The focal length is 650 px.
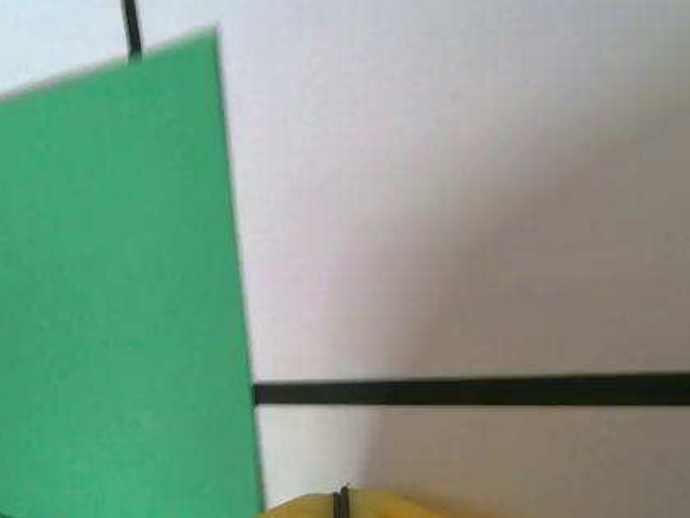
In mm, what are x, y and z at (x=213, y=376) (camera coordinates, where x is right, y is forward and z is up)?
(-23, 113, -21)

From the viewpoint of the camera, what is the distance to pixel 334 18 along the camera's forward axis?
94 millimetres

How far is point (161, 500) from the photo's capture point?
0.404 feet

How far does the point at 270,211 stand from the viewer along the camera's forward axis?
10.3 centimetres

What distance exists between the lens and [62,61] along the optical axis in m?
0.130

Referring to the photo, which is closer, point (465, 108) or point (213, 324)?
point (465, 108)

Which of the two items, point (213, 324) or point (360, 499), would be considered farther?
point (213, 324)

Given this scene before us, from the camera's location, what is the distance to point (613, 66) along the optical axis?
0.074m

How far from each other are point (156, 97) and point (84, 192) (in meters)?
0.028

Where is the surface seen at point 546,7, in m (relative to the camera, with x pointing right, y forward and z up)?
(0.024, 0.078, 0.029)

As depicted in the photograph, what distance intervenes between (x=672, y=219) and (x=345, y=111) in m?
0.045

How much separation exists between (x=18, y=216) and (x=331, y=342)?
0.087m

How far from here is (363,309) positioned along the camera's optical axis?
0.310 ft

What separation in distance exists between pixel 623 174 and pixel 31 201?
0.120 metres

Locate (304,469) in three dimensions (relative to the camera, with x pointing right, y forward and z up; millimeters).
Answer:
(-6, 103, -34)

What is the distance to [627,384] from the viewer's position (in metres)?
0.075

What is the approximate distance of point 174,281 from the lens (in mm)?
116

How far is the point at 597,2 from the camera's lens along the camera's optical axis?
0.244ft

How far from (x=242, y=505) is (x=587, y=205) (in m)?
0.076

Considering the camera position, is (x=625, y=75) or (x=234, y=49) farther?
(x=234, y=49)

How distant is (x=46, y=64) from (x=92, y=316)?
2.08 inches
